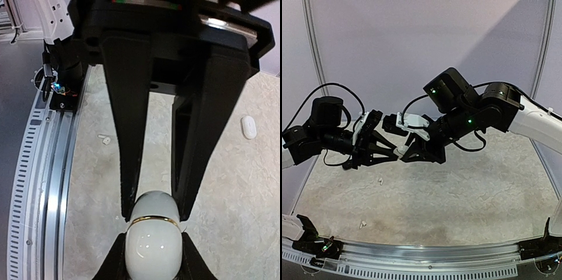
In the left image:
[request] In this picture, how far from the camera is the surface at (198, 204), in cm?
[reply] 40.1 cm
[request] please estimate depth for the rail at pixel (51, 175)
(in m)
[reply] 0.385 m
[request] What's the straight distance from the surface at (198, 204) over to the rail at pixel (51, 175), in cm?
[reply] 31.8 cm
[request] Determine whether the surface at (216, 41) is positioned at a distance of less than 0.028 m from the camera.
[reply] no
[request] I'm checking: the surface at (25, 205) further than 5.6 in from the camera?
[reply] yes
